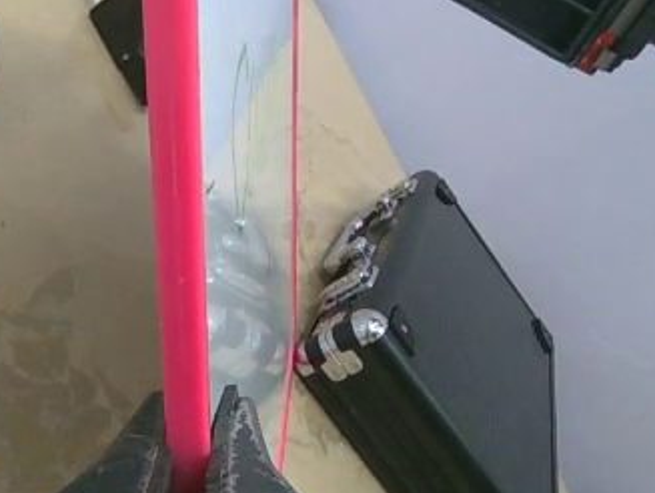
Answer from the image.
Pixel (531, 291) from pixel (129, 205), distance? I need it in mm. 524 mm
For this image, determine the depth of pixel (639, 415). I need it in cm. 77.5 cm
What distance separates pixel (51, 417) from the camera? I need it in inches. 11.6 in
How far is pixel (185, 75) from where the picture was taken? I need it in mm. 95 mm
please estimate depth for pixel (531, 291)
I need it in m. 0.824 m
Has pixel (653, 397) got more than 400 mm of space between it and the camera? Yes
